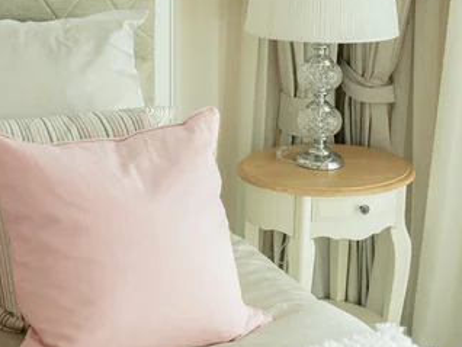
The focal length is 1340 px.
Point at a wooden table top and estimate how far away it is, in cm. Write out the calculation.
Pixel: (327, 180)
Endpoints: (237, 173), (414, 173)
Span in pixels = 414 - 237 = 177 px
Physical span ≈ 45.3 cm
Distance = focal length · physical span / span in pixels = 1340 · 45.3 / 177 = 342.9 cm
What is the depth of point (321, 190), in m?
3.321
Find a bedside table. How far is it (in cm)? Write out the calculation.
Pixel: (331, 212)
Endpoints: (237, 172), (410, 246)
Span in pixels = √((410 - 237)² + (246 - 172)²) = 188 px
Physical span ≈ 47.8 cm
Distance = focal length · physical span / span in pixels = 1340 · 47.8 / 188 = 340.7 cm
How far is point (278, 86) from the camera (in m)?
3.841
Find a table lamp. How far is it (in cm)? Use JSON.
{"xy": [321, 21], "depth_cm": 326.1}
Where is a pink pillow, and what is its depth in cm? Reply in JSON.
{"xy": [115, 248], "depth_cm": 249.9}
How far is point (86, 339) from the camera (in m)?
2.493
